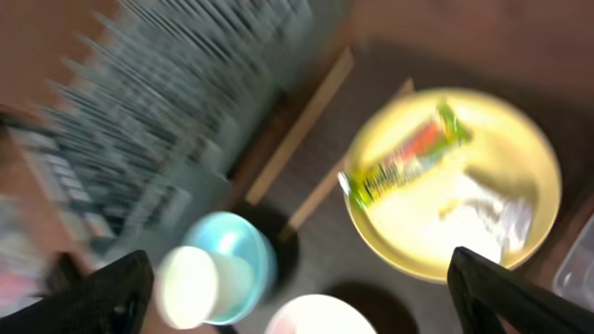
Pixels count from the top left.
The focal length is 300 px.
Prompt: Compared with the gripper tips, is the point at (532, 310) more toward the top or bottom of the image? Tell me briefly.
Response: The point at (532, 310) is nearer the bottom of the image than the gripper tips.

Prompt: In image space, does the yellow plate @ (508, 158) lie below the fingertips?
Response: No.

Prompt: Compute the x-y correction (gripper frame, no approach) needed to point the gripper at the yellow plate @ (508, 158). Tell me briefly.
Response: It's 200 millimeters right and 39 millimeters down.

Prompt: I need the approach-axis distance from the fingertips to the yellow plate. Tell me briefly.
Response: About 189 millimeters, forward only.

